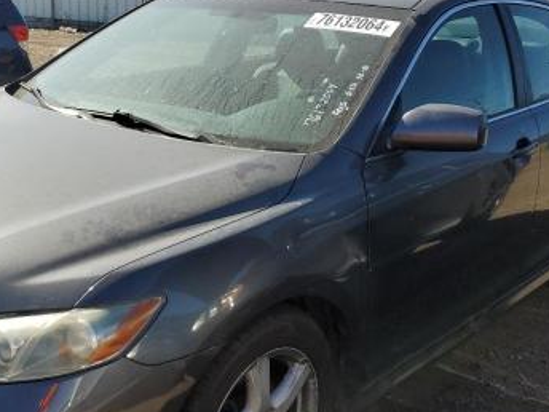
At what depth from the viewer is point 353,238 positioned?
8.61 ft

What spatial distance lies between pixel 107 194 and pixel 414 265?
3.78 ft

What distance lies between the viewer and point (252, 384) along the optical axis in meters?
2.35

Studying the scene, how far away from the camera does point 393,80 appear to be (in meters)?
2.91

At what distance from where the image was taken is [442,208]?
10.1 ft

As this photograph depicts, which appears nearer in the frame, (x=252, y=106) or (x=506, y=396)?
(x=252, y=106)

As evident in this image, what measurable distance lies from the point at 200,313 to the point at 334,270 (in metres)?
0.59

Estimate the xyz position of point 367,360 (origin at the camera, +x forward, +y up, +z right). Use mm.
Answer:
(2833, -514, 309)

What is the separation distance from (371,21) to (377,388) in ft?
4.32

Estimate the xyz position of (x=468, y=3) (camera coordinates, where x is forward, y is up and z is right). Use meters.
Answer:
(3.51, 0.80, 0.77)

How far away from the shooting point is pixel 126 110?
3.03 meters

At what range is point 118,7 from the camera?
21.0 metres

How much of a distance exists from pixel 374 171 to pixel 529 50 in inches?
61.5

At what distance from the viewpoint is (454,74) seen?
332 cm

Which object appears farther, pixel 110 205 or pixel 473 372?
pixel 473 372

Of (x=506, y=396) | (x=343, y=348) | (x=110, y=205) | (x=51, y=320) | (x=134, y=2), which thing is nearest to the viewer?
(x=51, y=320)

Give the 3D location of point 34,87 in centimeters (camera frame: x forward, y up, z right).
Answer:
(346, 50, -100)

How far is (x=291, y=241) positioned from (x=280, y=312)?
20cm

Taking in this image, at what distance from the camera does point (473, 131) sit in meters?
2.78

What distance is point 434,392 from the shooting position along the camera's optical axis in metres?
3.60

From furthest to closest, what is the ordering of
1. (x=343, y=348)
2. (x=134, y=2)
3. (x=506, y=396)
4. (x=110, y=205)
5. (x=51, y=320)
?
(x=134, y=2) > (x=506, y=396) > (x=343, y=348) > (x=110, y=205) > (x=51, y=320)

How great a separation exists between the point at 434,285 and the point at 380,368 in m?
0.40
